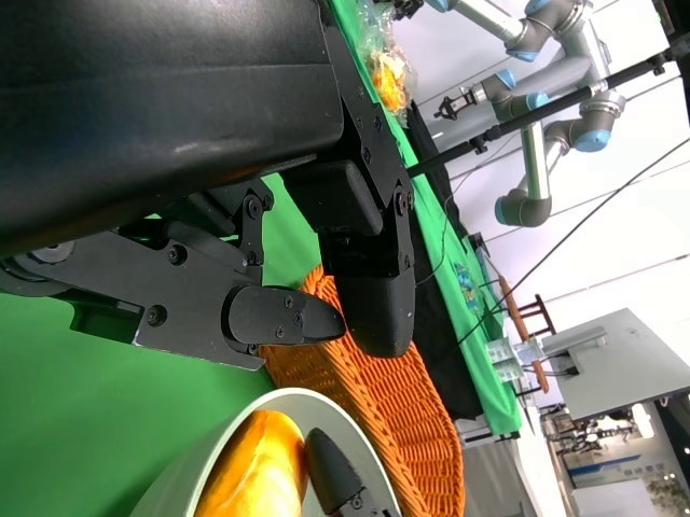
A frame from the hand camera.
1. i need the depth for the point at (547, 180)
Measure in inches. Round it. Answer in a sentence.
The point at (547, 180) has a depth from the camera of 55 inches.
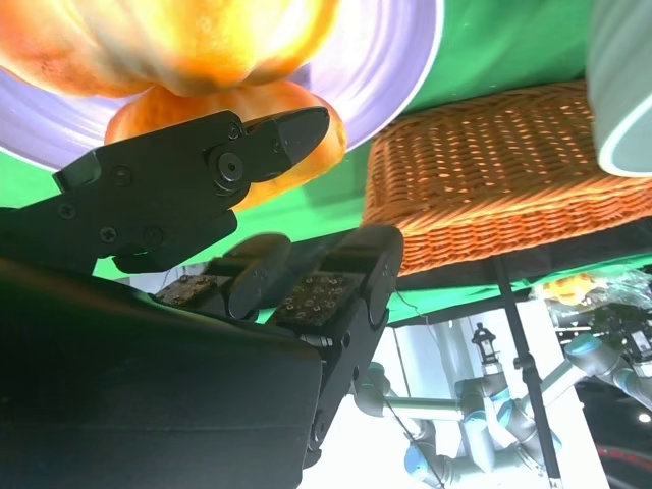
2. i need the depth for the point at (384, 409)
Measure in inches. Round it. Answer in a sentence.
The point at (384, 409) has a depth from the camera of 53 inches.
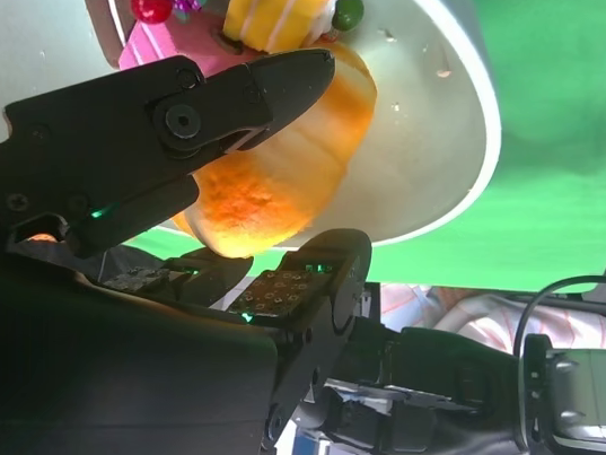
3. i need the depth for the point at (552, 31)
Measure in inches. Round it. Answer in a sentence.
The point at (552, 31) has a depth from the camera of 7 inches.
